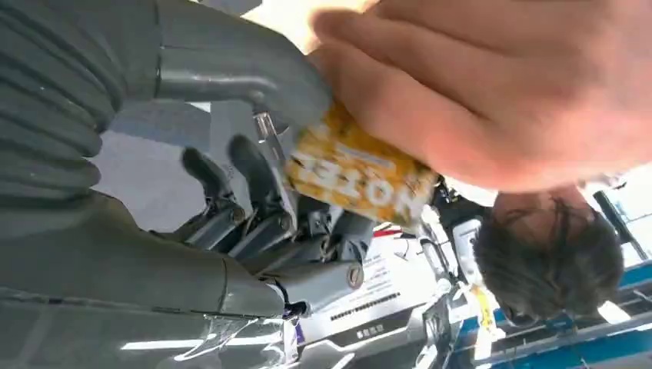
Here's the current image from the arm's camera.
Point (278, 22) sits 49 cm from the camera.
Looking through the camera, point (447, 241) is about 199 cm away.
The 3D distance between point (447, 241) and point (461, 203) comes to 27 cm.
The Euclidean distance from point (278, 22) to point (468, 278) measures 172 cm.
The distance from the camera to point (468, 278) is 179 cm.
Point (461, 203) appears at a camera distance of 186 cm.
